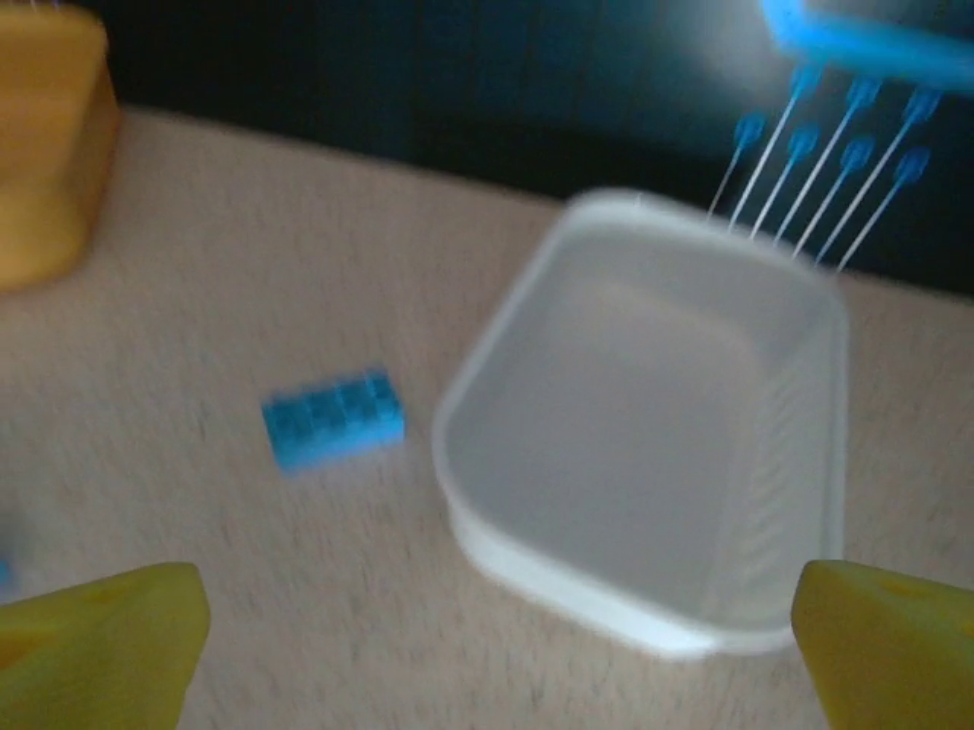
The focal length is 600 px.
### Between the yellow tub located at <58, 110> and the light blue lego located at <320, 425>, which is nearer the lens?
The light blue lego is nearer the lens.

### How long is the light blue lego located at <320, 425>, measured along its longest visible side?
It comes to about 6.2 cm.

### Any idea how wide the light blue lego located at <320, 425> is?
Around 3.6 cm, I'd say.

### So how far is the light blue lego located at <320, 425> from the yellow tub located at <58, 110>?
approx 36.2 cm

